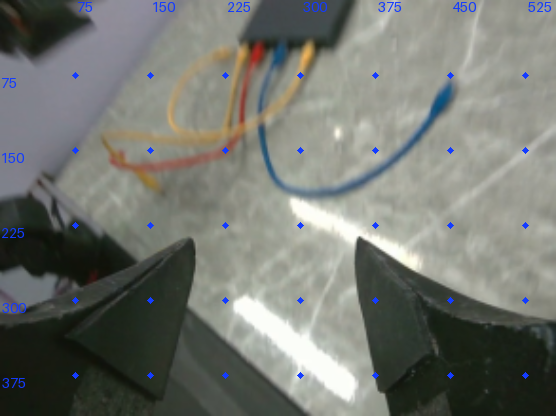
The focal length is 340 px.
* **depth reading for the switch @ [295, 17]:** 0.494 m.
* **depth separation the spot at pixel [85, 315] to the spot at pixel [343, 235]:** 0.291 m.
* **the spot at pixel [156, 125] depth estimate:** 0.582 m.
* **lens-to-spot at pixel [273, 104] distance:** 0.480 m.
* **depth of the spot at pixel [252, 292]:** 0.383 m.
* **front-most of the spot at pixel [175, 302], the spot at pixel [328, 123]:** The spot at pixel [175, 302].
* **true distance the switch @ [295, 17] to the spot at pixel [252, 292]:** 0.391 m.
